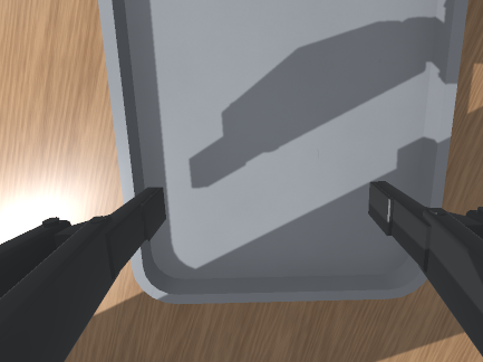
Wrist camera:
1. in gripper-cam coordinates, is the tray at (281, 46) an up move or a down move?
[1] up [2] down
1
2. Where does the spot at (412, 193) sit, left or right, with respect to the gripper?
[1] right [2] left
1
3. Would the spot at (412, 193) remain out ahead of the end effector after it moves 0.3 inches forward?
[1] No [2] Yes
2
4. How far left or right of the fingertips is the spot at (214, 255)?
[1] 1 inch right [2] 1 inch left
2
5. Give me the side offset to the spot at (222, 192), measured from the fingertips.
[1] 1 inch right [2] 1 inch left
2
